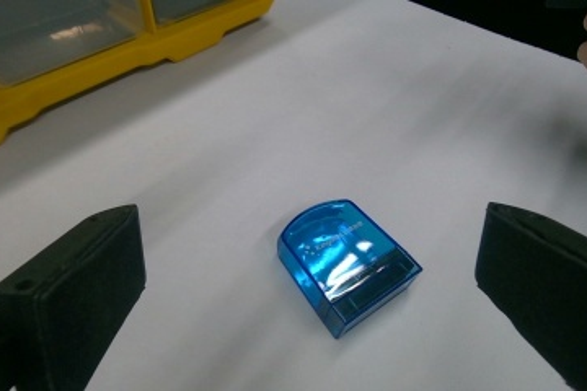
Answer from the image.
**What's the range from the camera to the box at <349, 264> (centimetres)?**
It's about 16.7 centimetres away.

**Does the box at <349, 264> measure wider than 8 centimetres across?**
no

